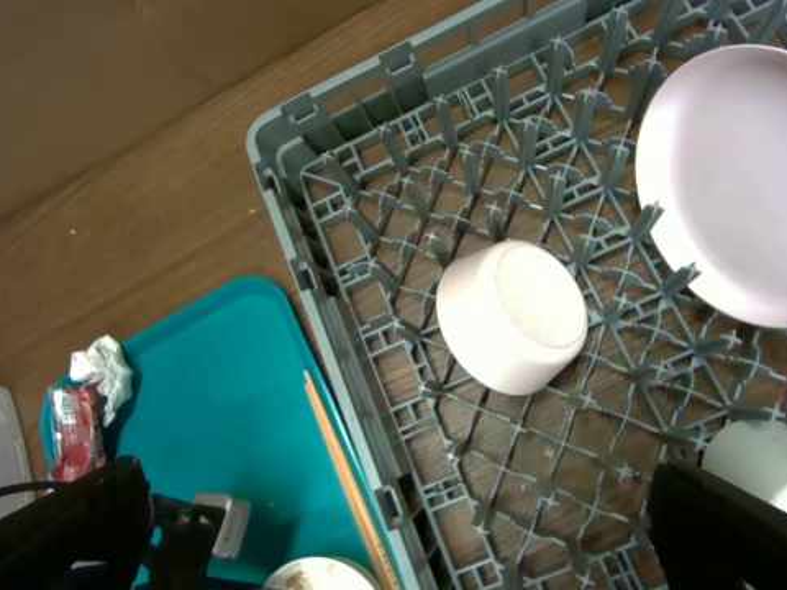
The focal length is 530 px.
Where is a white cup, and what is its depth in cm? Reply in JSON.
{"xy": [512, 310], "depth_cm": 36.5}
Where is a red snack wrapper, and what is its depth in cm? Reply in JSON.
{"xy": [74, 400], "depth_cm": 53.0}
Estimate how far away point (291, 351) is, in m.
0.524
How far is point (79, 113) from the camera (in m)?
0.557
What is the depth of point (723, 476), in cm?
37.1
